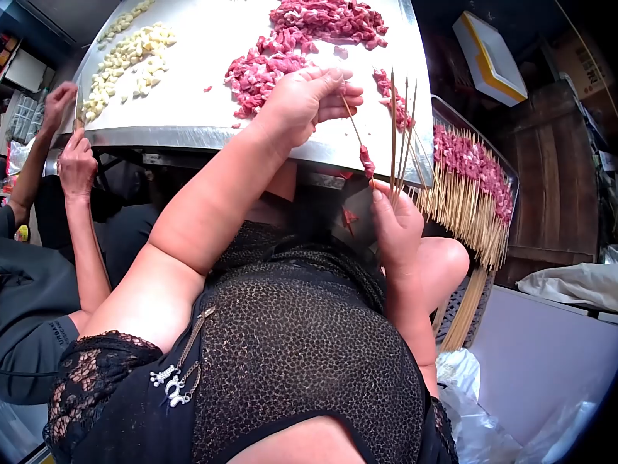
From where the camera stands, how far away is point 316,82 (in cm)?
23.1

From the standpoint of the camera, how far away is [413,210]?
0.953 feet

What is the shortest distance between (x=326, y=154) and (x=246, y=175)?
14.2cm

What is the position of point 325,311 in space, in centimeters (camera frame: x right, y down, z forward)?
(1.8, 8.5, 24.3)

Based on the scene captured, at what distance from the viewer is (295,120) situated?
0.227m

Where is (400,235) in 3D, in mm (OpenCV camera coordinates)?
(115, 5, 285)

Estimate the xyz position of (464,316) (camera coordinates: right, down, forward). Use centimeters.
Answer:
(54.2, 29.1, 65.6)

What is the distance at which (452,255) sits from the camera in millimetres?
410

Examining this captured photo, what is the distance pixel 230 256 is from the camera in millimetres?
389

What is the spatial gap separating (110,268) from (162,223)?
0.230 metres

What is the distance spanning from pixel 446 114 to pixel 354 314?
753mm

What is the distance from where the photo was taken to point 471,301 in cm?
65.6

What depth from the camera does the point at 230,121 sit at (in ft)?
1.069

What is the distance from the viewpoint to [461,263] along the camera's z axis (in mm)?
411

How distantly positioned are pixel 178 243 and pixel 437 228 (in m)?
0.575

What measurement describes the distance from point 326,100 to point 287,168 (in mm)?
165

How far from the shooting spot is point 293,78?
228mm
